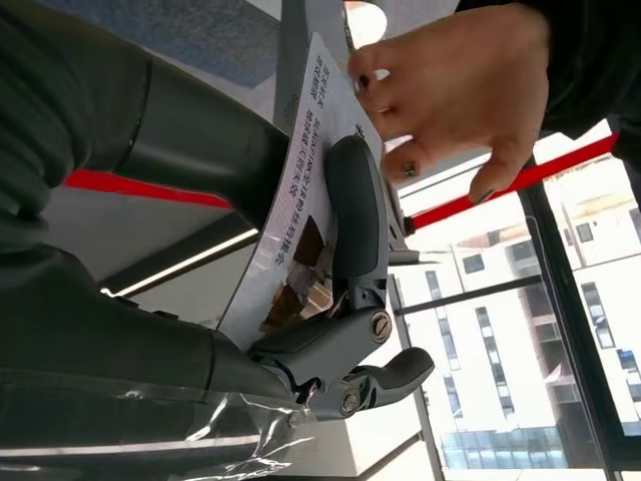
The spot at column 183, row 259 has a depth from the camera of 441.6cm.
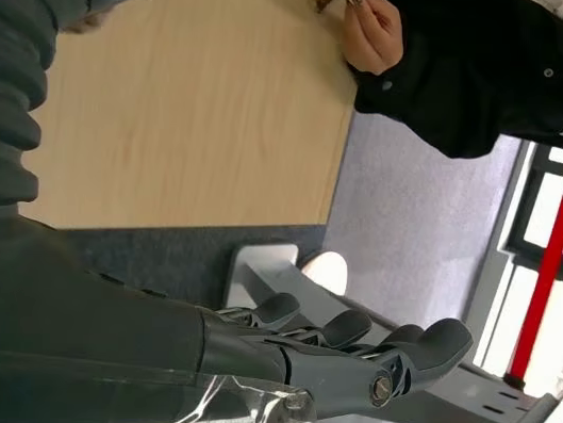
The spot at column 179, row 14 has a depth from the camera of 44.2cm.
